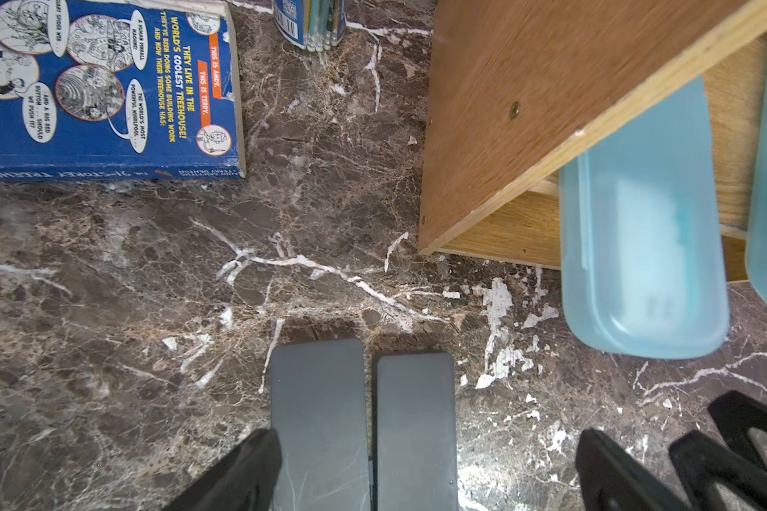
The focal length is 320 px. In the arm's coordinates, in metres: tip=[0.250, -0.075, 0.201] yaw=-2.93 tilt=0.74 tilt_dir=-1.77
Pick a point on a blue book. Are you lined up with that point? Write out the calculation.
Blue book: at (112, 70)
Where the gripper would land, going straight down: (354, 377)
Offset right in the image ≈ -0.179 m
Offset up in the image ≈ 0.207 m
Image right, in the arm's axes = (cos(yaw), sin(yaw)) = (cos(-2.93), sin(-2.93)) = (-0.978, -0.210)
Image up, in the arm's axes = (-sin(yaw), cos(yaw)) = (0.210, -0.978)
Move = offset right × image right + offset up × image up = -0.179 × (-0.978, -0.210) + 0.207 × (0.210, -0.978) = (0.219, -0.165) m
Target = tip + move = (0.250, -0.075) + (0.219, -0.165) = (0.469, -0.240) m
Distance to move = √(0.219² + (-0.165)²) = 0.274 m
Lined up (within 0.02 m)? 0.274 ≥ 0.02, so no
